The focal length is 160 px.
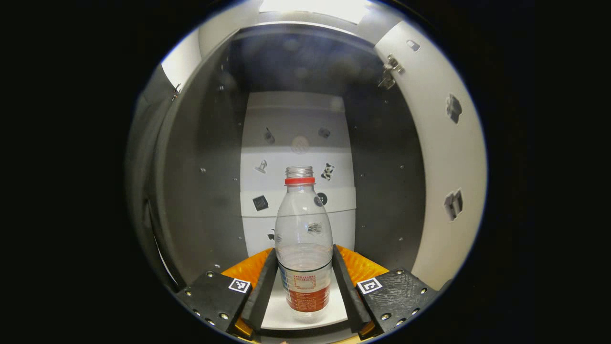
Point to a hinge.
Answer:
(389, 67)

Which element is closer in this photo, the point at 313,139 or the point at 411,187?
the point at 411,187

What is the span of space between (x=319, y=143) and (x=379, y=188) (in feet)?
0.703

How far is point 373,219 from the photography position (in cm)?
32.6

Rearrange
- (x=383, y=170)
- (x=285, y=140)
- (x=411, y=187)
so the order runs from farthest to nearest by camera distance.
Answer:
(x=285, y=140) → (x=383, y=170) → (x=411, y=187)

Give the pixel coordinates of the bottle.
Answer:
(304, 239)

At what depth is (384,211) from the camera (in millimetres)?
287

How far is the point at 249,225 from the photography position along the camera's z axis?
37.1 centimetres

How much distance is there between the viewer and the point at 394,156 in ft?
0.831

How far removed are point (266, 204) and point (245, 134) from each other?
22.9 centimetres

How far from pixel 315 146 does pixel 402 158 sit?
0.788 ft

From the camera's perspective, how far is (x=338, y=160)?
1.410 feet

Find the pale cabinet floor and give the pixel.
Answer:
(281, 310)

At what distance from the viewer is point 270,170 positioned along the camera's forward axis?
0.391 meters

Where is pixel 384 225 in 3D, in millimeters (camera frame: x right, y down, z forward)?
(177, 126, 279)

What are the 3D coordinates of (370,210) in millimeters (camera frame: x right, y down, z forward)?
(166, 100, 338)

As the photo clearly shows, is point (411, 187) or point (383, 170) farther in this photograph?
point (383, 170)

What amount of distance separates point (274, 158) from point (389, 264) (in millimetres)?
409

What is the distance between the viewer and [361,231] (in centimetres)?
37.2

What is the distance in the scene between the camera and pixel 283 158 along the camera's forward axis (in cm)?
39.9
